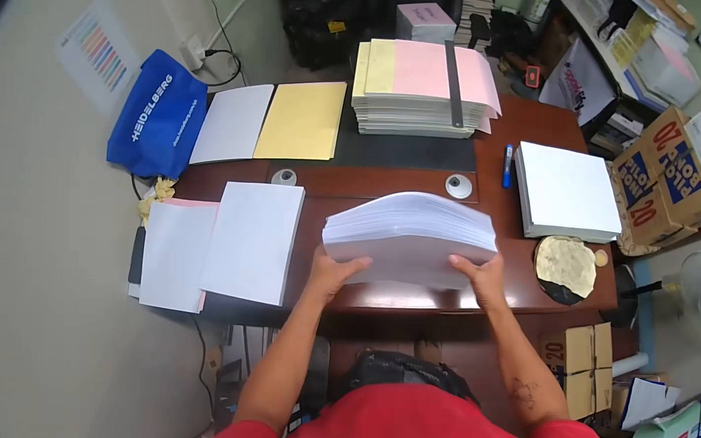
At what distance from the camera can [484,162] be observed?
727 mm

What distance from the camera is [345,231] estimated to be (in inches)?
18.16

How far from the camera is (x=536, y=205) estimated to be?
567mm

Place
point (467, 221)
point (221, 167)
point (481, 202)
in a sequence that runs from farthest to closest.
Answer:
1. point (221, 167)
2. point (481, 202)
3. point (467, 221)

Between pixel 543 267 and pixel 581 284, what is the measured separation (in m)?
0.124

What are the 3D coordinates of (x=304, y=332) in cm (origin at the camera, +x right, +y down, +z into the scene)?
(-7.6, 17.5, 44.7)

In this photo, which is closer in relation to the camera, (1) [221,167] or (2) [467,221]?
(2) [467,221]

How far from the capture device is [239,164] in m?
0.785

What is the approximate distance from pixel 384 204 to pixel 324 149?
0.362 metres

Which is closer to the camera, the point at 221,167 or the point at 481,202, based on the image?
the point at 481,202

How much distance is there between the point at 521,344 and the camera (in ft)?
1.256

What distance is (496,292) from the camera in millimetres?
439

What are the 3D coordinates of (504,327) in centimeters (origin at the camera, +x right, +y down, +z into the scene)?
(24.3, 17.3, 41.4)

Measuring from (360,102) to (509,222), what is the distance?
460 mm

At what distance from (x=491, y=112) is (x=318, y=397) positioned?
945 millimetres

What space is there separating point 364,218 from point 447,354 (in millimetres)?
1054

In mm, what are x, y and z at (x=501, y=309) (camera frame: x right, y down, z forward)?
(243, 146, 428)

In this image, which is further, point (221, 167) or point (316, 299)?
point (221, 167)

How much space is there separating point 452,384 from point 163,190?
2.904ft

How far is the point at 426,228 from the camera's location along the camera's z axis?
17.81 inches

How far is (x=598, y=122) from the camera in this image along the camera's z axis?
114.2cm

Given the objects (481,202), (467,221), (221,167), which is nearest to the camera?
(467,221)

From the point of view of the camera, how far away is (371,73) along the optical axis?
0.659 m
